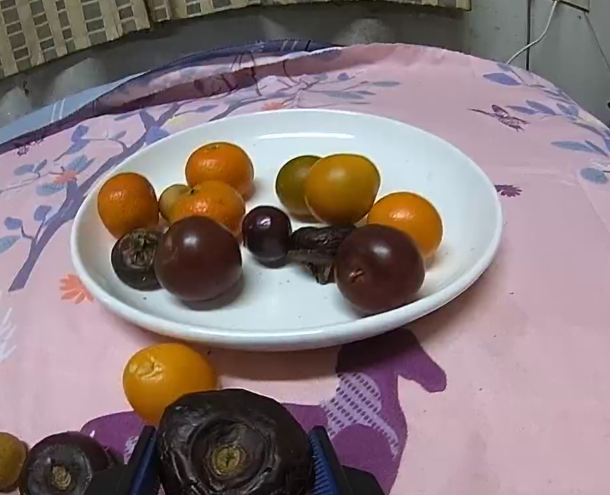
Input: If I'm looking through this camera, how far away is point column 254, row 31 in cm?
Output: 97.3 cm.
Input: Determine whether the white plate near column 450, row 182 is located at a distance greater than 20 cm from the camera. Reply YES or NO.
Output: YES.
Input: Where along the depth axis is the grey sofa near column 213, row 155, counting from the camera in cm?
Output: No grey sofa in view, so I can't say.
